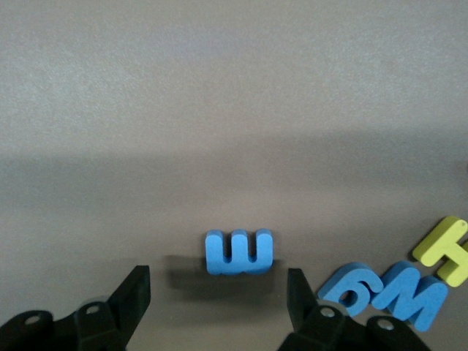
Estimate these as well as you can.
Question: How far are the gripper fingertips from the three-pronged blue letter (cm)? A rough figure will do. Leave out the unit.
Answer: 3

